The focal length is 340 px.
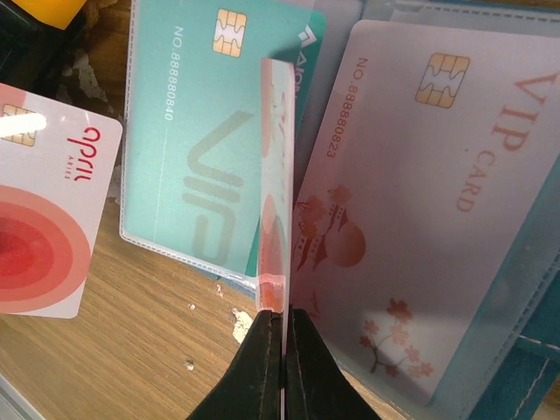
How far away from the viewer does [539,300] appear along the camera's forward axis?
0.239 feet

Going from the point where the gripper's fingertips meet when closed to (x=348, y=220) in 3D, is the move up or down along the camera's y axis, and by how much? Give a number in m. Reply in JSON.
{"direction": "up", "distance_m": 0.030}

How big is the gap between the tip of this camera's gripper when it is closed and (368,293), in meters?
0.026

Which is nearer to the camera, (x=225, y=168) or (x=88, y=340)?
(x=225, y=168)

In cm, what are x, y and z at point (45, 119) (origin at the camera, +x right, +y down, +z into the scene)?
(-7.2, -2.8, 10.3)

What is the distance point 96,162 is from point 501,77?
11.6 cm

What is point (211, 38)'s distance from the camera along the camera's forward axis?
0.321ft

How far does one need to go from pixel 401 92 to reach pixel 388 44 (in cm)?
1.2

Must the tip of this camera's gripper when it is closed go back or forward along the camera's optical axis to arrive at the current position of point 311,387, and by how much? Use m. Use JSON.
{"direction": "back", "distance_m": 0.039}

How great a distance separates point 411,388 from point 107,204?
14.8cm

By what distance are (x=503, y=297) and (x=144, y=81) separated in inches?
4.63

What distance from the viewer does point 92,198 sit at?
0.117 meters

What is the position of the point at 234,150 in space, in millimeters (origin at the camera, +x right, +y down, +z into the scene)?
(-15, -19, 106)

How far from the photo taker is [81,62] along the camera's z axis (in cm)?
15.8

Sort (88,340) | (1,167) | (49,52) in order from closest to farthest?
(1,167)
(49,52)
(88,340)

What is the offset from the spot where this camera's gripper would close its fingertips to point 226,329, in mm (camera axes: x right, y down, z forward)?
(-23, 15, 42)

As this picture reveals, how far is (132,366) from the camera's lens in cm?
17.0

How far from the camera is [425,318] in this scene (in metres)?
0.083

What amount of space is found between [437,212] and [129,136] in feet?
0.333

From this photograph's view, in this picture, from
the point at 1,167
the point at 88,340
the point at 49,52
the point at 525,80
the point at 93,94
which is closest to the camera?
the point at 525,80

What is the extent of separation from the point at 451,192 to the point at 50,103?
115 millimetres

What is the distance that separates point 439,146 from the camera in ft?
0.258

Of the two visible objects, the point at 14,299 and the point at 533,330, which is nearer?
the point at 533,330

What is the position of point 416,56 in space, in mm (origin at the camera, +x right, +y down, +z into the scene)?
(32, -36, 79)

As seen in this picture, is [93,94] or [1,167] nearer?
[1,167]

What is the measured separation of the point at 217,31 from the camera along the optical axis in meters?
0.097

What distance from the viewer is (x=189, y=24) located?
9.9 centimetres
